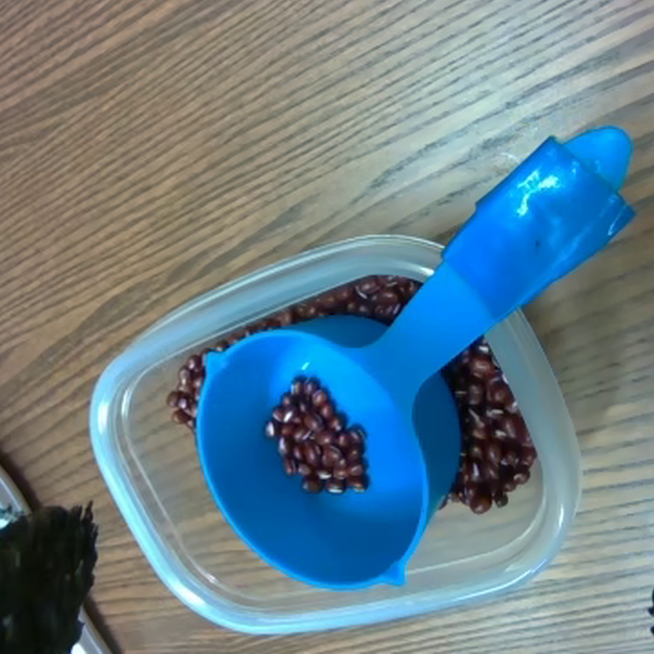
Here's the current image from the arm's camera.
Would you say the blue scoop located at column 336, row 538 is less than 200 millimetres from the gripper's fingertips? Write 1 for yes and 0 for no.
1
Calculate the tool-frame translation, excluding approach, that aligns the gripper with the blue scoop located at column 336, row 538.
18 millimetres to the left and 87 millimetres down
